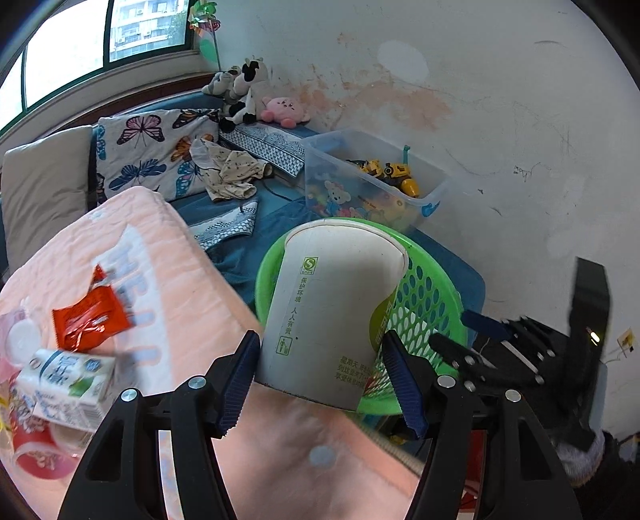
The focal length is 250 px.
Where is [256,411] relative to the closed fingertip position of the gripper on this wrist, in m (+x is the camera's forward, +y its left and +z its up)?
(0.053, 0.054, -0.084)

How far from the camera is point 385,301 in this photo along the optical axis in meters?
0.108

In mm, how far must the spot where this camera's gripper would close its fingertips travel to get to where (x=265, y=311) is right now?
110

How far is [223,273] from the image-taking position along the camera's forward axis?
0.640 metres

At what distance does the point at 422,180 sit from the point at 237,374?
0.855 metres

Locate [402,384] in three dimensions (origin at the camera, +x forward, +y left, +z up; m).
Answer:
(0.086, -0.033, -0.044)

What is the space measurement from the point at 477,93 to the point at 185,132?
1101 mm

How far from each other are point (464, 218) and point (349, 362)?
0.855 metres

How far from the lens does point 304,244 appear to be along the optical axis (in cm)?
11.7

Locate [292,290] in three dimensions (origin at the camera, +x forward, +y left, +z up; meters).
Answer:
(0.108, 0.012, -0.008)

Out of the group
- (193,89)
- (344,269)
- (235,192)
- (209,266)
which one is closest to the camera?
(344,269)

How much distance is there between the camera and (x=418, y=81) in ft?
1.895

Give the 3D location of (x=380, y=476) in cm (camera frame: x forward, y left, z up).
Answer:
(15.4, -5.3, -17.6)

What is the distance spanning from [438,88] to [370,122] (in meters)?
0.303

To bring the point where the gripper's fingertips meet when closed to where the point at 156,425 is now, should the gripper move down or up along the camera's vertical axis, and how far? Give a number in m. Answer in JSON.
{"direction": "down", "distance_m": 0.017}

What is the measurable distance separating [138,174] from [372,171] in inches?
34.49

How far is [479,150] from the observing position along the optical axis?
0.586 metres

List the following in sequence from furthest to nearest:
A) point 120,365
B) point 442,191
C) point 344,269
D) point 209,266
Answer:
point 442,191 → point 209,266 → point 120,365 → point 344,269

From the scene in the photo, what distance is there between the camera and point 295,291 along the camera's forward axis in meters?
0.107

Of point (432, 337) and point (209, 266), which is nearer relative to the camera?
point (432, 337)

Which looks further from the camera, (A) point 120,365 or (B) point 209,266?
(B) point 209,266

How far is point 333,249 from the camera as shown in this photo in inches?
4.30

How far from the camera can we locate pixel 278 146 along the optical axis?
2.864ft

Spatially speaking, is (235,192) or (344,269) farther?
(235,192)

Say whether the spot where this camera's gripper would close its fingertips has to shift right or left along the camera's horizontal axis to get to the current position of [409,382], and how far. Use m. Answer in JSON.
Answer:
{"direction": "right", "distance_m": 0.033}

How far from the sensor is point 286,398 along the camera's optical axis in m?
0.195

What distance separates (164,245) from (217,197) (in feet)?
2.020
